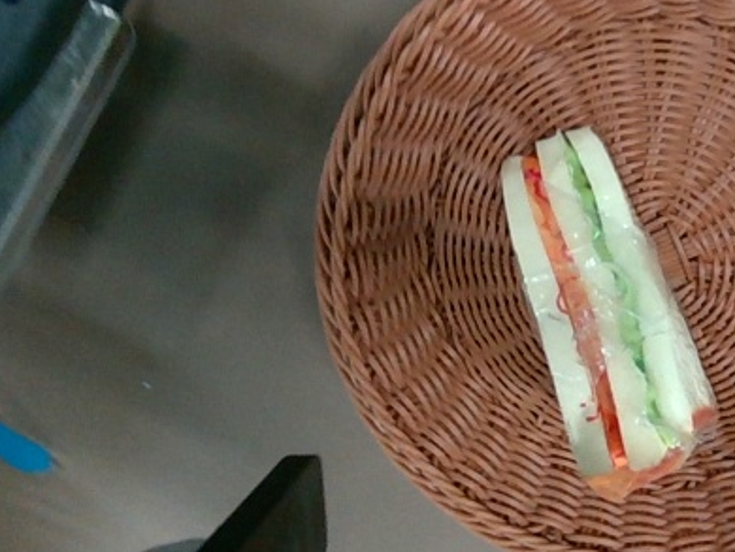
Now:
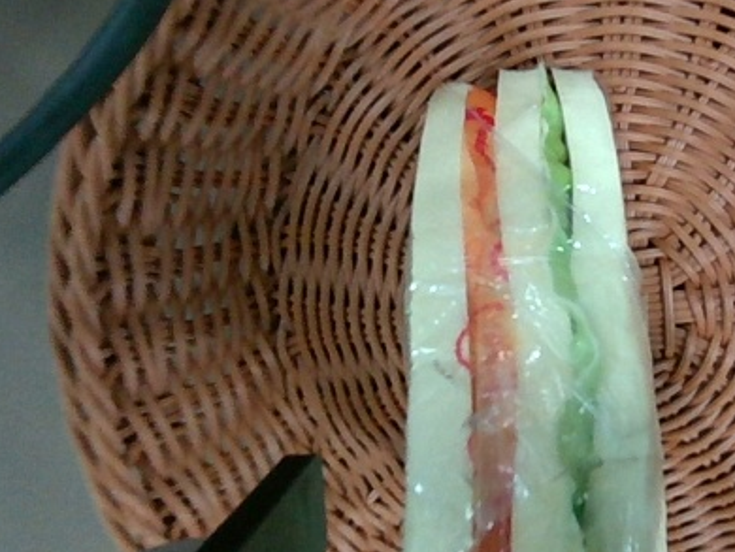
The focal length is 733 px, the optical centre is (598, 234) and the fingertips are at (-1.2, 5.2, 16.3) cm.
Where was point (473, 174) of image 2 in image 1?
[538, 209]
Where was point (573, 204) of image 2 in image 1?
[598, 209]
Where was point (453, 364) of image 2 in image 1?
[558, 313]
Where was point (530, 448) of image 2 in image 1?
[606, 340]
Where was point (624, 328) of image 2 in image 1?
[642, 268]
